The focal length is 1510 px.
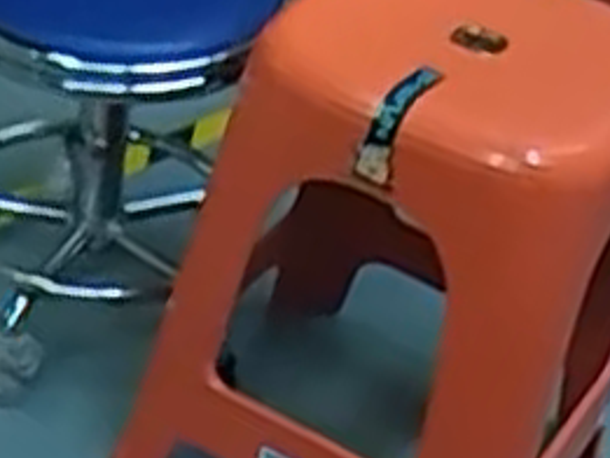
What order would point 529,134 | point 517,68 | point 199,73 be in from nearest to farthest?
point 529,134, point 517,68, point 199,73

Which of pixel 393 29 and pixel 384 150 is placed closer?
pixel 384 150

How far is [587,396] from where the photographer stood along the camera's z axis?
1330 mm

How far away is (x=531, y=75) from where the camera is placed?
1161 millimetres

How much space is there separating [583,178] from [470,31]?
0.611ft

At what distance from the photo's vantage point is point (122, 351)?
4.785 feet

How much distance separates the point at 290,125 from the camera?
116.6cm

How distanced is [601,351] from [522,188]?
1.098 ft

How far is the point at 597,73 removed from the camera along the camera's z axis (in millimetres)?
1127

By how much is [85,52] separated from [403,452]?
46.2cm

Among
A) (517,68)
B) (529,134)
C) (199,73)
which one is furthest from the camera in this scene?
(199,73)

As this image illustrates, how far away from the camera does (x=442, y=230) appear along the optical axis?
3.525 ft

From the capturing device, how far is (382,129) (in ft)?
3.548

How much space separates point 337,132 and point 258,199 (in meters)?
0.127

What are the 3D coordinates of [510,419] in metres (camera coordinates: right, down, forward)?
(0.149, 0.138, 1.104)

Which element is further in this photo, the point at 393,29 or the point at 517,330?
the point at 393,29

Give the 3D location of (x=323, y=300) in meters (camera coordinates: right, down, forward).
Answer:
(0.019, 0.073, 1.557)

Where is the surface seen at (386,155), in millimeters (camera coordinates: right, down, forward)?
(57, -52, 1084)

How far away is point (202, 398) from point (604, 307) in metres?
0.345

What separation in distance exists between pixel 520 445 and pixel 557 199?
18.9 centimetres

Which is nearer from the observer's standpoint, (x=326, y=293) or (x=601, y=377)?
(x=601, y=377)

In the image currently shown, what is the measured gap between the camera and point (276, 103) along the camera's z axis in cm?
118.0

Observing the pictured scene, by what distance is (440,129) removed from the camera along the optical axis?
3.513ft
